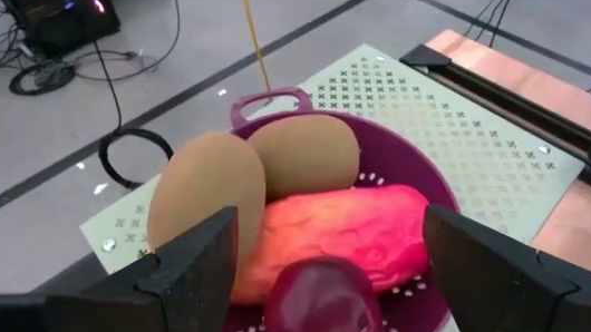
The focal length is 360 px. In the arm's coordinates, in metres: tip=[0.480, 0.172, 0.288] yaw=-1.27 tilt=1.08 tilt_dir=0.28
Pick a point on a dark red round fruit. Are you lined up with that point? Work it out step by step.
Dark red round fruit: pixel (320, 302)
Going straight down, the gripper lands at: (319, 272)
Gap right in the picture ~ 0.000 m
Gap up in the picture ~ -0.011 m
Picture right, in the arm's axes = (cos(yaw), sin(yaw)) = (cos(-1.27), sin(-1.27)) = (0.296, -0.955)
Picture up, in the arm's axes = (-sin(yaw), cos(yaw)) = (0.955, 0.296)
Move = gap right * picture right + gap up * picture up = 0.000 * (0.296, -0.955) + (-0.011) * (0.955, 0.296) = (-0.011, -0.003) m
Target = tip + move = (0.480, 0.172) + (-0.011, -0.003) = (0.469, 0.169) m
Distance to move = sqrt((-0.011)**2 + (-0.003)**2) = 0.011 m
Lined up (within 0.02 m)? 0.011 < 0.02, so yes
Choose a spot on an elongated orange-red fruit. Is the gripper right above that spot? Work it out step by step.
Elongated orange-red fruit: pixel (355, 228)
Going straight down, the gripper lands at: (319, 272)
Gap right in the picture ~ 0.020 m
Gap up in the picture ~ 0.030 m
Picture right, in the arm's axes = (cos(yaw), sin(yaw)) = (cos(-1.27), sin(-1.27)) = (0.296, -0.955)
Picture up, in the arm's axes = (-sin(yaw), cos(yaw)) = (0.955, 0.296)
Move = gap right * picture right + gap up * picture up = 0.020 * (0.296, -0.955) + 0.030 * (0.955, 0.296) = (0.035, -0.010) m
Target = tip + move = (0.480, 0.172) + (0.035, -0.010) = (0.515, 0.162) m
Distance to move = sqrt(0.035**2 + (-0.010)**2) = 0.036 m
Lined up (within 0.02 m)? 0.036 >= 0.02, so no
